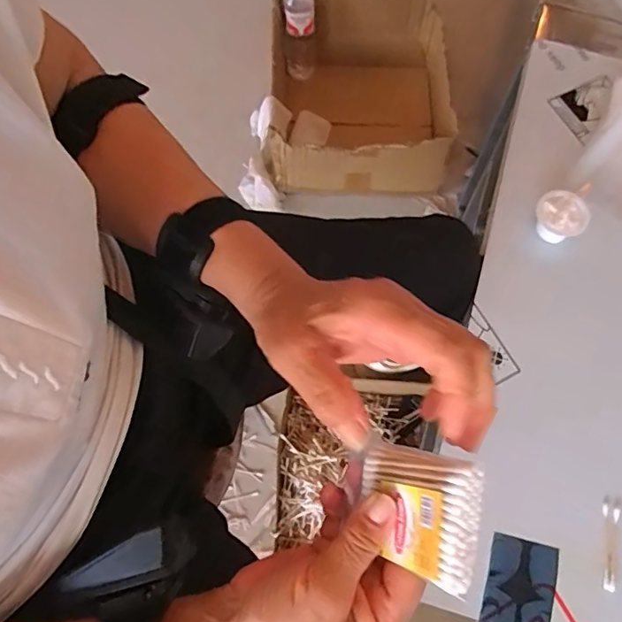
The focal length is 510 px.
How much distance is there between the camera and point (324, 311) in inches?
9.48

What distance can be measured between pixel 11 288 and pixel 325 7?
1177 mm

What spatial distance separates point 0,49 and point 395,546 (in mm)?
270

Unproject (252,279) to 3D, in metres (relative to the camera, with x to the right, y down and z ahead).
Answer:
(-0.031, -0.016, 0.284)

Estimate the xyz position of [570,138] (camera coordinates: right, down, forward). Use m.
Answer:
(0.305, -0.199, 0.602)

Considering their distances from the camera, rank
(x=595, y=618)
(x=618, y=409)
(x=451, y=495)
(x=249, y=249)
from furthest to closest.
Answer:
(x=618, y=409) > (x=595, y=618) > (x=249, y=249) > (x=451, y=495)

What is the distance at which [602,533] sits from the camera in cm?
41.7

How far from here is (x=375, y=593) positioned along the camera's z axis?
24.0cm

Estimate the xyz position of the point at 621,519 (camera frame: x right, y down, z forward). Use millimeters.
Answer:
(283, 190, 425)

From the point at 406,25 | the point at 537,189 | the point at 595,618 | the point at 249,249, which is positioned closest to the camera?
the point at 249,249

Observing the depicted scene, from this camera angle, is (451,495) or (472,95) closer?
(451,495)

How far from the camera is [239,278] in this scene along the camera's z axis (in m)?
0.291

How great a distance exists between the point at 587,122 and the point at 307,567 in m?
0.592

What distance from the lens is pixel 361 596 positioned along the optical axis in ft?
0.785

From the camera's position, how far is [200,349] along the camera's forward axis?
1.105 feet

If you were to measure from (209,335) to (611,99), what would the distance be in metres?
0.532

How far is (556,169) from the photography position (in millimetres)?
579

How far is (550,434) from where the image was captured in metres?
0.461

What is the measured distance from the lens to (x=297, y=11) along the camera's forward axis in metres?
1.084

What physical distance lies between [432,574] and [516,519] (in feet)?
0.855

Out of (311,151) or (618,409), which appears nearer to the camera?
(618,409)

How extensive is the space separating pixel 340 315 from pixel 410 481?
0.290ft

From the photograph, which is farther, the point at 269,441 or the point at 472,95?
the point at 472,95
